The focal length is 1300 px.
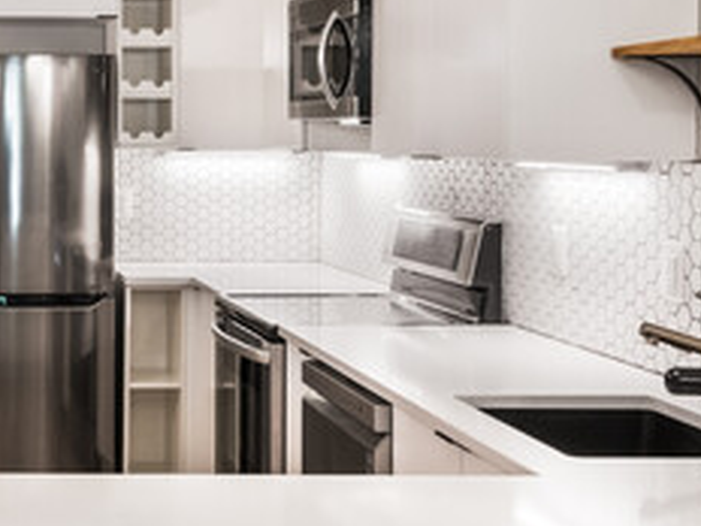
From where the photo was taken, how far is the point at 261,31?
478 cm

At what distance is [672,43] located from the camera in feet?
7.70

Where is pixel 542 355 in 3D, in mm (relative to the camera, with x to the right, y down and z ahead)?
(424, 202, 2980)

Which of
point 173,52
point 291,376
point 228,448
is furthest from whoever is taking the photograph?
point 173,52

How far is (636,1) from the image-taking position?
2.60m

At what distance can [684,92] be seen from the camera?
101 inches

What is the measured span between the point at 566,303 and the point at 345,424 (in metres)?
0.67

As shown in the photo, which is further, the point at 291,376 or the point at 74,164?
the point at 74,164

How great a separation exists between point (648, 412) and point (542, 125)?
61cm

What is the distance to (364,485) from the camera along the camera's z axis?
178cm

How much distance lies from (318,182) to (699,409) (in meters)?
2.93

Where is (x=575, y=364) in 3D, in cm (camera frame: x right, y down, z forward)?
(48, 21, 286)

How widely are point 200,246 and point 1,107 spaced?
104cm

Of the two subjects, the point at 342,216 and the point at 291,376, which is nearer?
the point at 291,376

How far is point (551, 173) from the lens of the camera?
3234 millimetres

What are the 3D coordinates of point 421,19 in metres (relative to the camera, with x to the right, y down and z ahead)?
(0.17, -0.60, 3.21)

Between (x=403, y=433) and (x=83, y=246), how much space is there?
229 cm

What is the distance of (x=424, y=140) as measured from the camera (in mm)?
3234

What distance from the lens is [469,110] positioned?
292cm

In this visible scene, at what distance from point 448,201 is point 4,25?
193 cm

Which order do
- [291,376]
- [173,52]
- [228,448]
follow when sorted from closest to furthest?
[291,376] → [228,448] → [173,52]

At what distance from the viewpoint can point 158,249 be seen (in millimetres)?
5108
